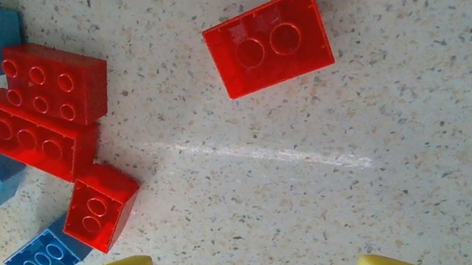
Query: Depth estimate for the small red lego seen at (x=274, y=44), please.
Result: around 14.1 cm
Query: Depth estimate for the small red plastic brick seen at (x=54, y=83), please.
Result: around 17.3 cm
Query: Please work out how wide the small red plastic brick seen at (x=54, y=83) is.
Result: around 3.5 cm
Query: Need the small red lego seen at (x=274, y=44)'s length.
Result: around 4.7 cm
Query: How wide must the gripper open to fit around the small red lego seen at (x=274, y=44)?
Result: around 3.1 cm
